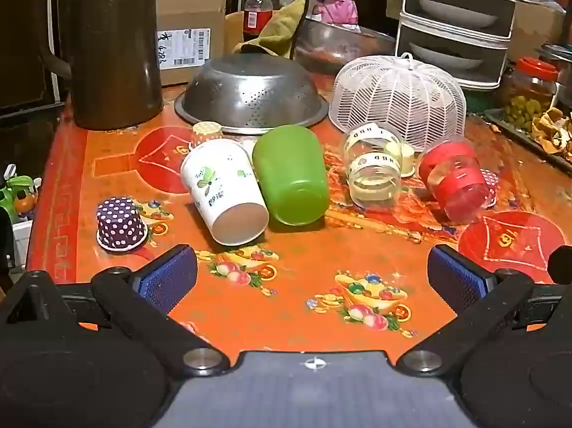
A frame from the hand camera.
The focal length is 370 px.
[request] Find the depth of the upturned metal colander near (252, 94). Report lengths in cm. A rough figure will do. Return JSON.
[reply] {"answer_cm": 52}
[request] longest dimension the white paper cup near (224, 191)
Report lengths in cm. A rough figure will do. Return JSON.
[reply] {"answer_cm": 10}
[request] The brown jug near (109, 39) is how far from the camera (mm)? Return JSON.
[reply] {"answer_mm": 437}
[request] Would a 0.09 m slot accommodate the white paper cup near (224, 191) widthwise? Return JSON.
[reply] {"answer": true}
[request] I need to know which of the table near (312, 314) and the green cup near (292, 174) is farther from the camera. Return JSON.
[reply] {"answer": "green cup"}
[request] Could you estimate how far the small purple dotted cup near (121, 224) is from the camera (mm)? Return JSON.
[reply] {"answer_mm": 280}
